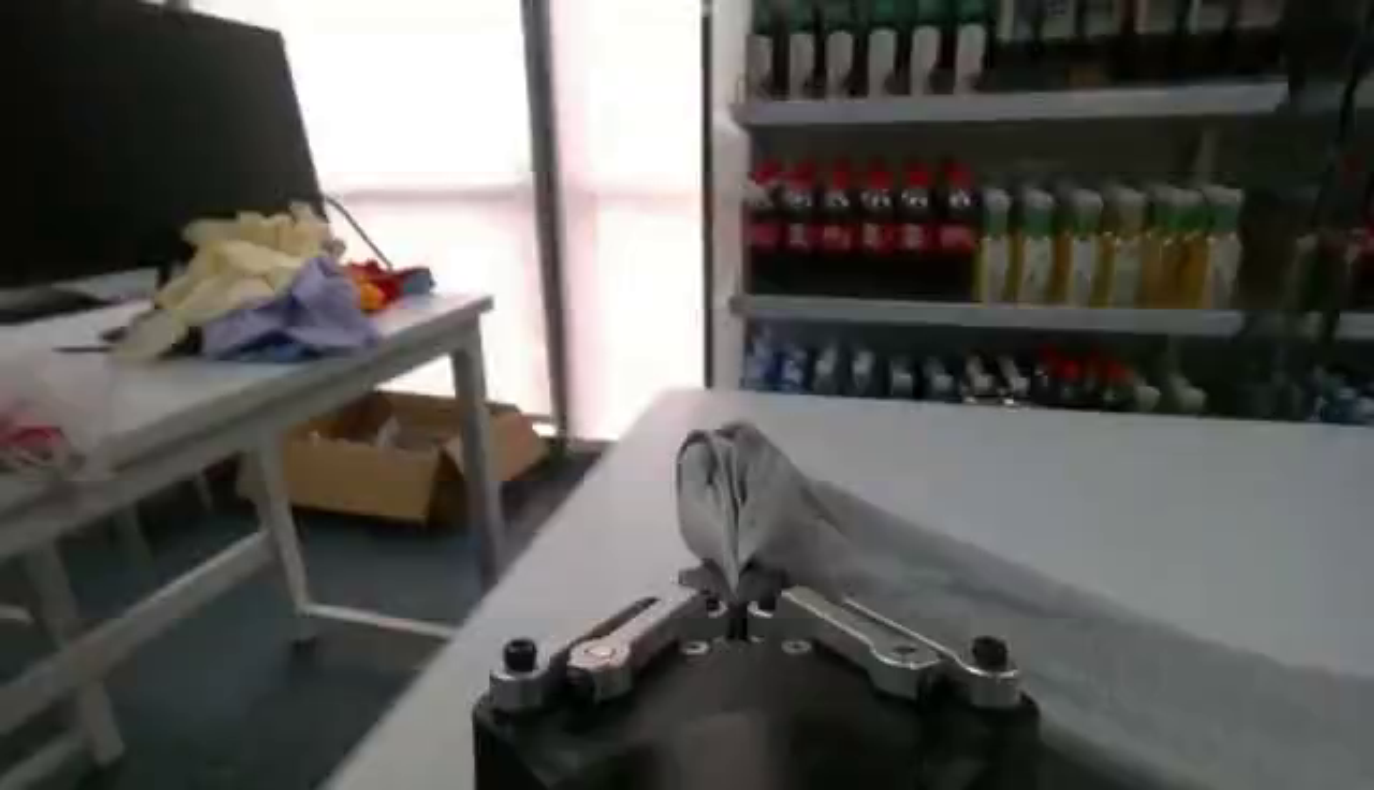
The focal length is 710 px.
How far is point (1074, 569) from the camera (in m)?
0.370
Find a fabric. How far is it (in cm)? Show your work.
Position in the image: (308, 325)
Opposite edges: (219, 357), (357, 294)
Apparent size = √((357 - 219)² + (357 - 294)²) = 152 px
Real size ≈ 18.7 cm
Depth = focal length × real size / apparent size = 710 × 18.7 / 152 = 87.3 cm
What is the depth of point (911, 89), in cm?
125.7
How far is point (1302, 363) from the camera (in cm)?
110.5
